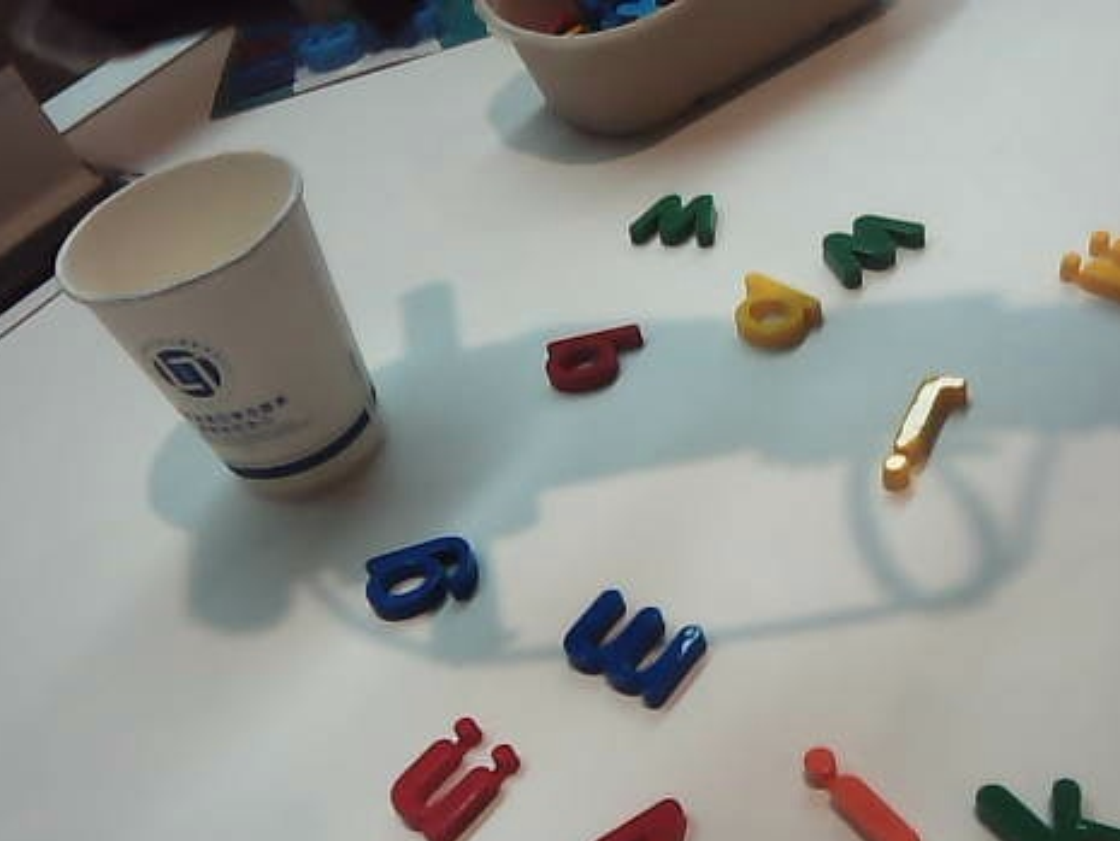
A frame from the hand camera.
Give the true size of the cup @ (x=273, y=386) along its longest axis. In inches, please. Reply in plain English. In real life, the cup @ (x=273, y=386) is about 4.0 inches long.
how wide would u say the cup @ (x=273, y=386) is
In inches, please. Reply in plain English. The cup @ (x=273, y=386) has a width of 2.3 inches.
